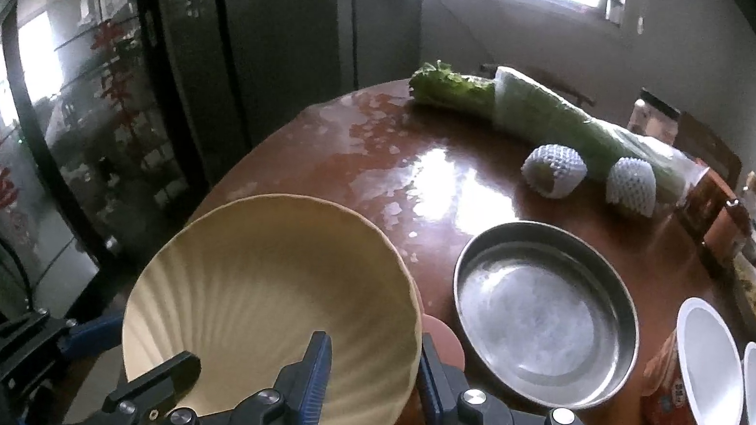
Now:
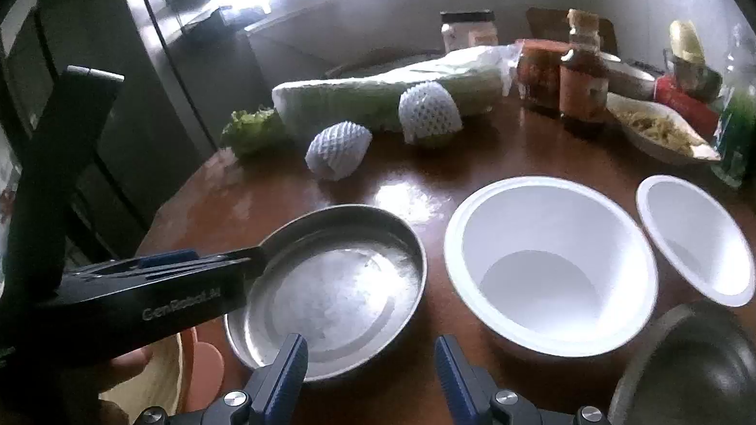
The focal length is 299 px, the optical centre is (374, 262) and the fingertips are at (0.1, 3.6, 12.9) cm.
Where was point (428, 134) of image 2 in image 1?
[632, 207]
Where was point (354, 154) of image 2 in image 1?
[571, 184]
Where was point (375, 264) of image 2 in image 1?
[582, 307]
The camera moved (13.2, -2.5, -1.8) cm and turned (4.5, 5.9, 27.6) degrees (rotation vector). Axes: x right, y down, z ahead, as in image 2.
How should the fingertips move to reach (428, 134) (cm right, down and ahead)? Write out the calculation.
Match in image 1: (632, 207)
Lens distortion: too large to triangulate
Estimated depth ≈ 26.3 cm
Right of the camera ≈ 5.2 cm
Down from the camera ≈ -12.3 cm
From the fingertips = (right, down, depth) − fingertips = (5.2, -12.3, 26.3) − (0.1, 3.6, 12.9) = (5.1, -15.9, 13.4) cm
Between the fingers? no
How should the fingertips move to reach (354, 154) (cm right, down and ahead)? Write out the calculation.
Match in image 1: (571, 184)
Lens distortion: too large to triangulate
Estimated depth ≈ 27.3 cm
Right of the camera ≈ -2.0 cm
Down from the camera ≈ -10.4 cm
From the fingertips = (right, down, depth) − fingertips = (-2.0, -10.4, 27.3) − (0.1, 3.6, 12.9) = (-2.1, -14.0, 14.4) cm
Between the fingers? no
